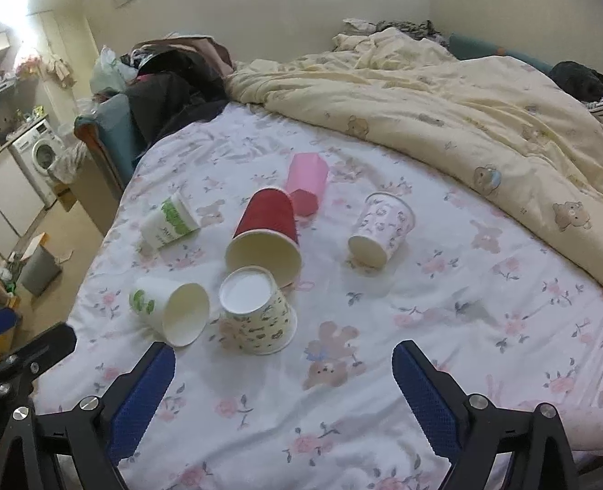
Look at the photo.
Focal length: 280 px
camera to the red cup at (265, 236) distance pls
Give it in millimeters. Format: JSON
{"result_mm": 290}
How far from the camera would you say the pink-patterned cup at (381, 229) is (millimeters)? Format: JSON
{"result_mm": 309}
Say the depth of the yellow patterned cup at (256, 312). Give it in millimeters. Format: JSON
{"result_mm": 235}
